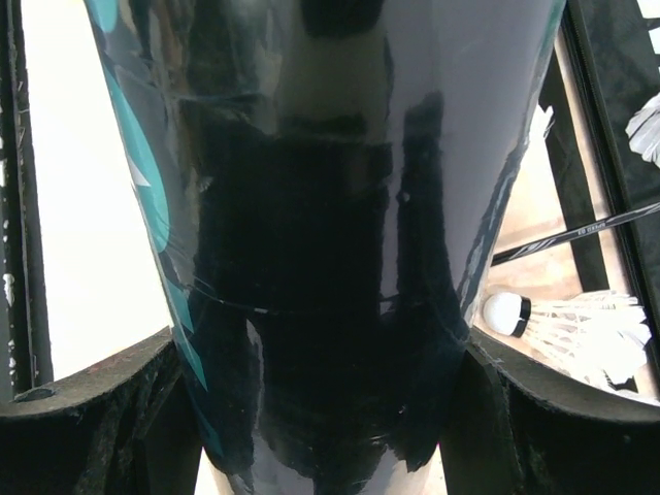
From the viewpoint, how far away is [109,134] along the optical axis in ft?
0.852

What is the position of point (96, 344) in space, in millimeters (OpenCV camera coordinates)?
(-133, 55, 253)

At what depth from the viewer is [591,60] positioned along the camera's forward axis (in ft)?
0.995

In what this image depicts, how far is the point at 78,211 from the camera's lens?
0.255m

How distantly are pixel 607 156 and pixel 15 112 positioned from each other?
37.5 cm

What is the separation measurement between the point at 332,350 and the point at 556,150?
0.955 feet

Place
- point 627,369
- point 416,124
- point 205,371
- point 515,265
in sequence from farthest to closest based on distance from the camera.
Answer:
point 515,265 → point 627,369 → point 205,371 → point 416,124

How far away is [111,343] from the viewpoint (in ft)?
0.836

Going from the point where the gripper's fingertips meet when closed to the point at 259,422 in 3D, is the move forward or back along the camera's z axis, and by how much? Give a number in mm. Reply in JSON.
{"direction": "back", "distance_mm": 64}

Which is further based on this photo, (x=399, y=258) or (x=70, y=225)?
(x=70, y=225)

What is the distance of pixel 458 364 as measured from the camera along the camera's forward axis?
3.97 inches

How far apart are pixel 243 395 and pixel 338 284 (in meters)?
0.033

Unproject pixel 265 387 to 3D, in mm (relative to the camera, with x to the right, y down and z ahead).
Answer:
(-11, 24, 77)

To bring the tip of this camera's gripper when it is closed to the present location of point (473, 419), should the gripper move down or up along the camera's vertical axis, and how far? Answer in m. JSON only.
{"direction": "down", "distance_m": 0.017}

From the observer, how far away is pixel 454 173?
0.060 m

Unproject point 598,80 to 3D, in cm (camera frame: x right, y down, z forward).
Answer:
(18.7, -11.6, 30.5)

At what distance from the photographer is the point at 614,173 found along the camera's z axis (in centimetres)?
30.5

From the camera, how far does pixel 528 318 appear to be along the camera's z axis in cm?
26.8

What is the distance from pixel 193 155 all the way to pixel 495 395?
0.073m

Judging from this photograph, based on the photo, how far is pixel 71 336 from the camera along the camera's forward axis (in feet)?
0.825

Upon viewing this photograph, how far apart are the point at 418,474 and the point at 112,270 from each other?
8.33 inches

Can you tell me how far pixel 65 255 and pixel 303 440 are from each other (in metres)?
0.225

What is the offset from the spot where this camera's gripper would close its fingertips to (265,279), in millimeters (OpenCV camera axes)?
(-7, -17, -86)

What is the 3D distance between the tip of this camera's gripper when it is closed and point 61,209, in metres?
0.189

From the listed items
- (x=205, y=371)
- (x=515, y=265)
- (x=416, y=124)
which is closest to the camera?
(x=416, y=124)

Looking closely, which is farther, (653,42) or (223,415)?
(653,42)
